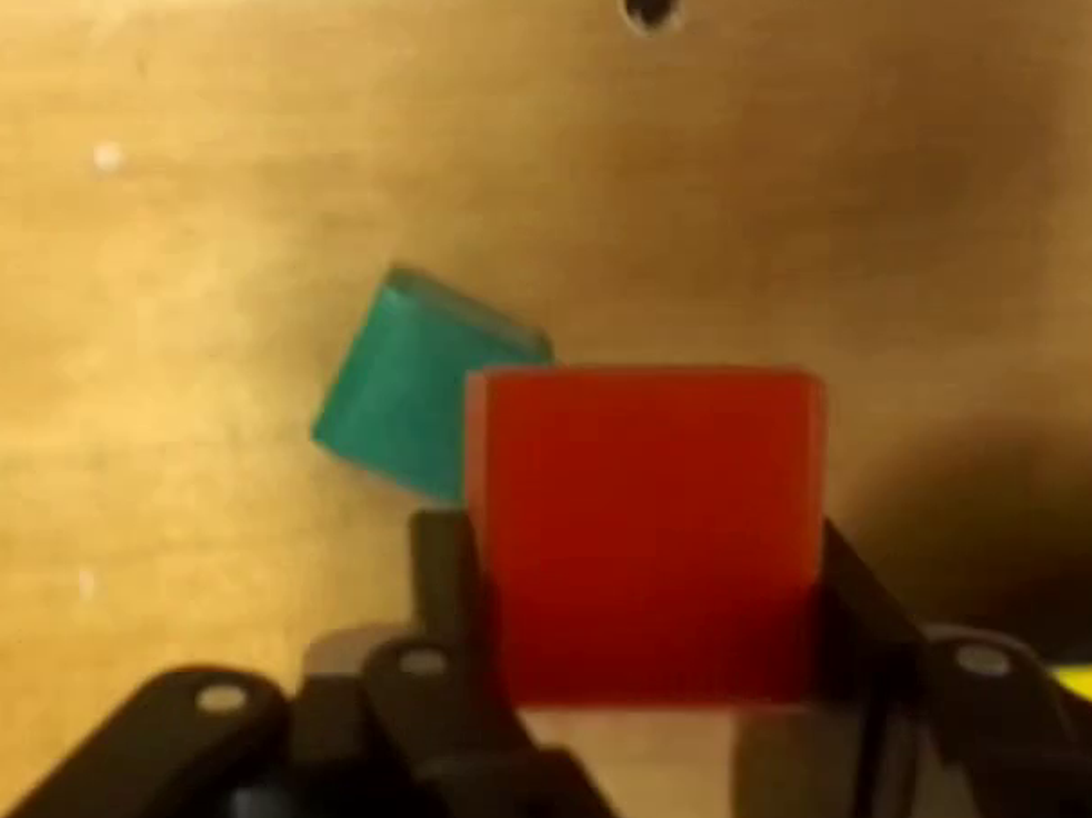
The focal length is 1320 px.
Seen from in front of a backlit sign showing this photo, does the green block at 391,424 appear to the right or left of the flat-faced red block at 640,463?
Left
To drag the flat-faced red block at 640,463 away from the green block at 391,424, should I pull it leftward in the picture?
No
